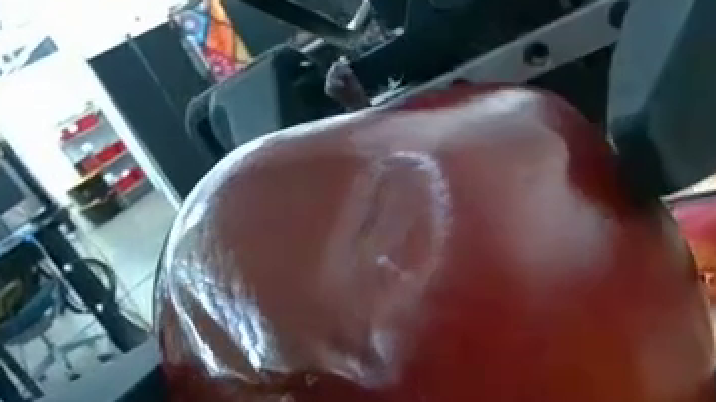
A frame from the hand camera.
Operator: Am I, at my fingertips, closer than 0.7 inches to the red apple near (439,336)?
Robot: No.
